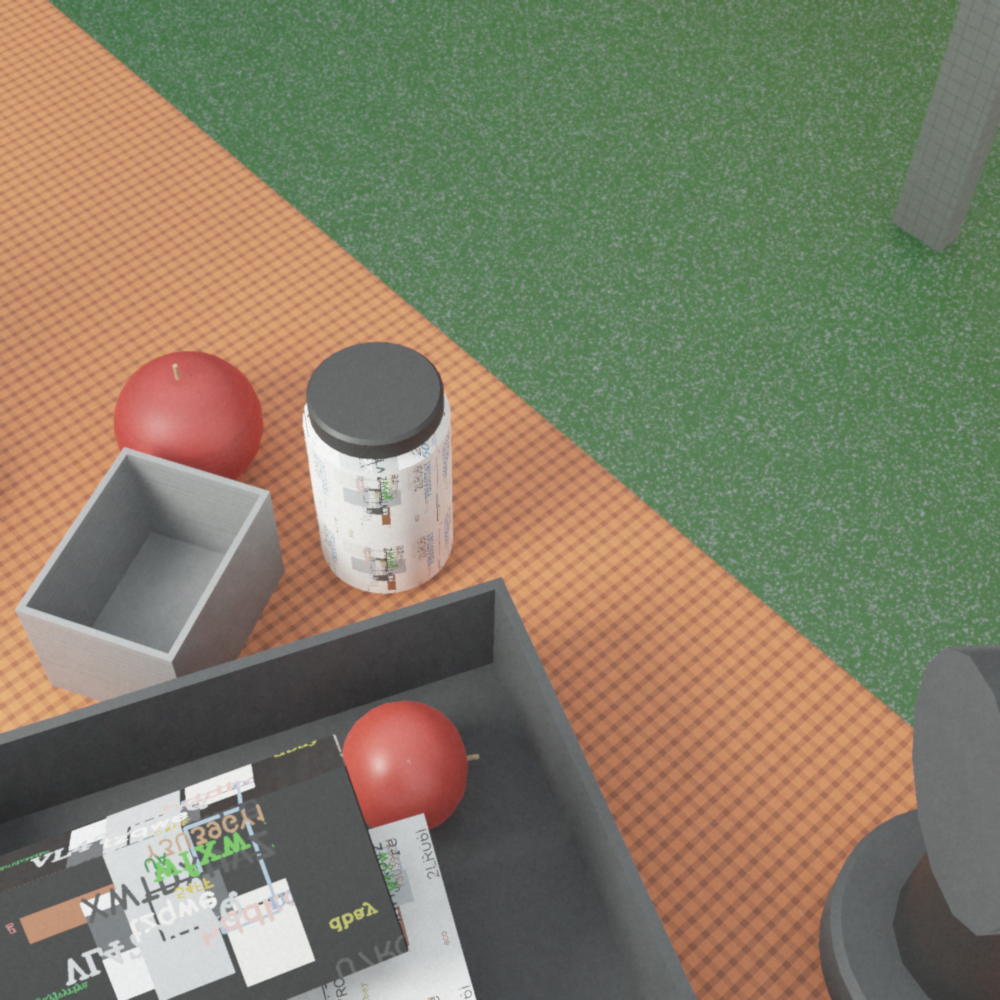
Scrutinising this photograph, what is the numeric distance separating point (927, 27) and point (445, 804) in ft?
7.583

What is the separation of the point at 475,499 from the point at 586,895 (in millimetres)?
248

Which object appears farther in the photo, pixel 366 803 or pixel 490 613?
pixel 490 613

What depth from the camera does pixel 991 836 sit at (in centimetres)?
47.5

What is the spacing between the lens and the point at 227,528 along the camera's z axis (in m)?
0.767

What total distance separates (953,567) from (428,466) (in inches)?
51.68

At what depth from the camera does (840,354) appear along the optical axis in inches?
81.61

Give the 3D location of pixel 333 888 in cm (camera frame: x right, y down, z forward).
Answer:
(-6.7, 15.6, 56.1)

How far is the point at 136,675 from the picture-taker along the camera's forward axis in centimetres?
69.4

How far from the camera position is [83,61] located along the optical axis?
1067 millimetres

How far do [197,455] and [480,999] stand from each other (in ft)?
1.063

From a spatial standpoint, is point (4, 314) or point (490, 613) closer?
point (490, 613)

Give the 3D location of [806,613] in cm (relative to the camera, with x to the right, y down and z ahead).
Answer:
(39.5, 14.6, 179.8)

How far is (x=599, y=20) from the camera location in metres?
2.567

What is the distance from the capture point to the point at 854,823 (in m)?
0.703

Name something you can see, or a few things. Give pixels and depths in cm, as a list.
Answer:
- jar (380,465): 68.7 cm

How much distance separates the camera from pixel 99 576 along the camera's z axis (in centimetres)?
75.3

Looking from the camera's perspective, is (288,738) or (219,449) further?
(219,449)
